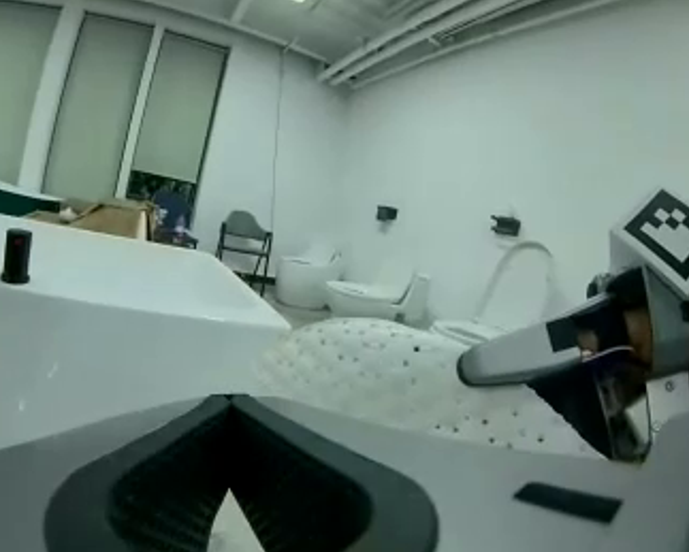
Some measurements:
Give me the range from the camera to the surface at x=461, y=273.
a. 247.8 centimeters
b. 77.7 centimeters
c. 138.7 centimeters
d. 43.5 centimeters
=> a.
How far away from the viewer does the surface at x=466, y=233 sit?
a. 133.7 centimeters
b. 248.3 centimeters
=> b.
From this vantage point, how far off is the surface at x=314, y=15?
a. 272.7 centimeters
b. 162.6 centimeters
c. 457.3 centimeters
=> a.
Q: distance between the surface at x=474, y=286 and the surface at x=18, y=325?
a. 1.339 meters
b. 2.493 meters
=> b.
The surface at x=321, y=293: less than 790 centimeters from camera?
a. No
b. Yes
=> b.
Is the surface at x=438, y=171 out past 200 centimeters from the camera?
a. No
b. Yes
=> b.
